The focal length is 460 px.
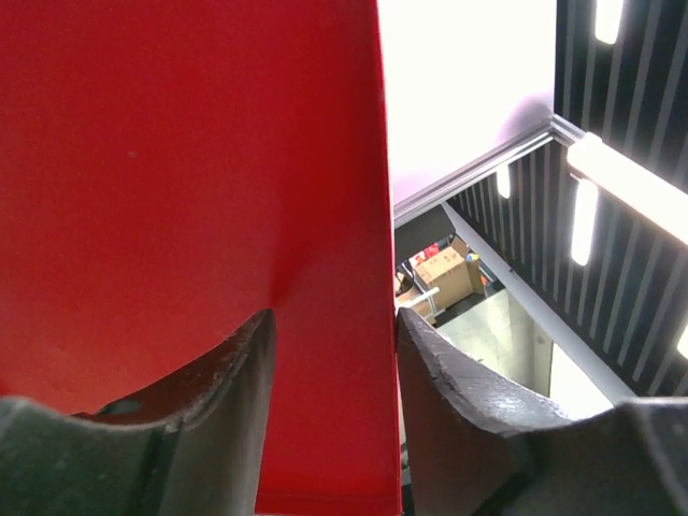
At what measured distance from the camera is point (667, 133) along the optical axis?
89.28 inches

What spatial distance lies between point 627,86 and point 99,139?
111.50 inches

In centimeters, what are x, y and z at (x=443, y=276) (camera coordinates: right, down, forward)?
(96.3, 18.1, 449.4)

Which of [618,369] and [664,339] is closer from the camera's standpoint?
[664,339]

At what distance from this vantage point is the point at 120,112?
0.132 meters

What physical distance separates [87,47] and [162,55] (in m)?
0.022

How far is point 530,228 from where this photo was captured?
413.5cm

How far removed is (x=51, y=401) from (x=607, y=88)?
294.7 centimetres

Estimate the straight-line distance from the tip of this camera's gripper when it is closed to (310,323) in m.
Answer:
0.013

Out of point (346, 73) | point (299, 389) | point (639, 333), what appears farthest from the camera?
point (639, 333)

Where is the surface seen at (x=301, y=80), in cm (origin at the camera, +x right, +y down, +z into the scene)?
(-1.1, -4.6, 12.0)

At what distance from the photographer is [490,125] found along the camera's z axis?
0.954m

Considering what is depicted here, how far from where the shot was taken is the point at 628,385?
3.904 meters

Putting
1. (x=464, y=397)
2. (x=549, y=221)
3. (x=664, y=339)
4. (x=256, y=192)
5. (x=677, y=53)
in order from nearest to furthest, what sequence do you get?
(x=464, y=397)
(x=256, y=192)
(x=677, y=53)
(x=664, y=339)
(x=549, y=221)

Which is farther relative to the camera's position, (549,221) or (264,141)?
(549,221)

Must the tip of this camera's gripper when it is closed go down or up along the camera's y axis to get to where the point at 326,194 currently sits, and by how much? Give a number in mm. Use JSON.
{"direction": "up", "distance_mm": 37}

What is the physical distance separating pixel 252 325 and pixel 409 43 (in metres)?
0.754

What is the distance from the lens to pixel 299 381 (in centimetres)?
17.3

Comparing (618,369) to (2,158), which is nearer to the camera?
(2,158)

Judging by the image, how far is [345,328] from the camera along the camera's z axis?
0.517 ft

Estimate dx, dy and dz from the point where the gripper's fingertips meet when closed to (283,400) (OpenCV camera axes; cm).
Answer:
(-2.0, 3.8, 3.0)

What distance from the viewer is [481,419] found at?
0.220 ft

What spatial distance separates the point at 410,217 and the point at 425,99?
256 mm

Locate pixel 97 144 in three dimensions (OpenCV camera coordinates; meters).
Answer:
(-0.075, -0.034, 0.138)

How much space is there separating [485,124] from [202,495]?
98.0cm

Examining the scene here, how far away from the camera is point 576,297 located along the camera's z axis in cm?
398.2

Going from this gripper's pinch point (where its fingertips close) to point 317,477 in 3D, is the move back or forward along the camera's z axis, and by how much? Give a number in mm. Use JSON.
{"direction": "forward", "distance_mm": 51}
